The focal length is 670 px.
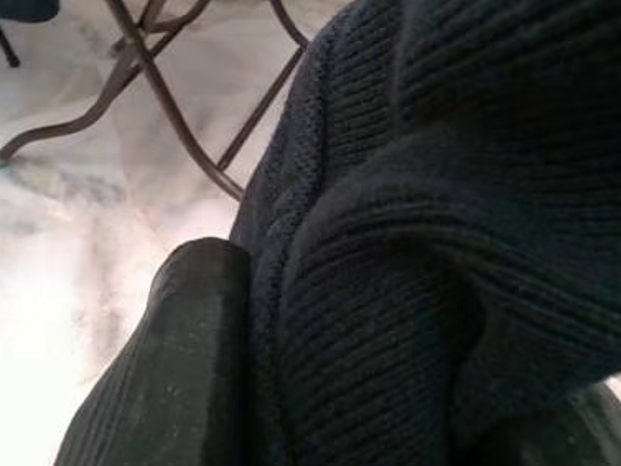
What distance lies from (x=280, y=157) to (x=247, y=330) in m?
0.02

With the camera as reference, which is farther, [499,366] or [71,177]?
[71,177]

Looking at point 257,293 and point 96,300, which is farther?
point 96,300

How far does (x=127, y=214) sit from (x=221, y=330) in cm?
99.2

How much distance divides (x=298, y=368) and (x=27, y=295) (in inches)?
36.24

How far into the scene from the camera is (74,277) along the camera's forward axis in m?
0.93

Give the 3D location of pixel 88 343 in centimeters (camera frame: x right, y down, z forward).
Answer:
(-28.9, 14.5, 85.7)

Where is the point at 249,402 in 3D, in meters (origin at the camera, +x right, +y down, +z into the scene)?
(-0.006, 0.016, 0.064)

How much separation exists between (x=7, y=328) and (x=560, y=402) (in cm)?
90.9

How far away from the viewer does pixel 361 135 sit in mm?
69

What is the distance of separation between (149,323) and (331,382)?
2.1cm

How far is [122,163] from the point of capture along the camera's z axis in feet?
3.60

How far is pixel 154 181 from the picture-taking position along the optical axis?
3.527 feet

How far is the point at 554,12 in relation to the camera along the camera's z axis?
5.6 centimetres

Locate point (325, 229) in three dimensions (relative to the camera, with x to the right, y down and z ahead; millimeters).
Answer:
(1, 0, 62)

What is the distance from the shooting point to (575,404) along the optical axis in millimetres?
61

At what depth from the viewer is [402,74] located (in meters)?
0.06

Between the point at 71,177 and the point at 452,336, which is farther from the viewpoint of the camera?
the point at 71,177

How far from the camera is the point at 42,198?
1.02 meters

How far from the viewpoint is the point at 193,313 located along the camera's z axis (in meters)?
0.07

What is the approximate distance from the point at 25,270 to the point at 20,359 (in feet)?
0.47
